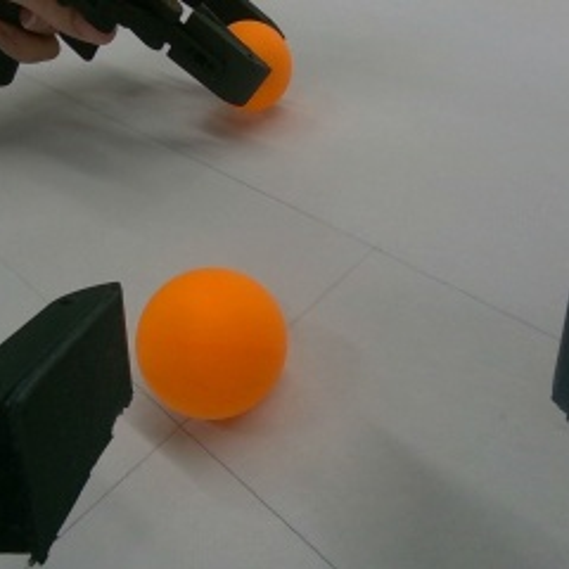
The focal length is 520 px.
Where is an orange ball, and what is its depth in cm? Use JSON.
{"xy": [212, 328], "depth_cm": 12.2}
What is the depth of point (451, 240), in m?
0.188
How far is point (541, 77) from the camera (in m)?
0.266
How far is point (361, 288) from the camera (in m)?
0.176
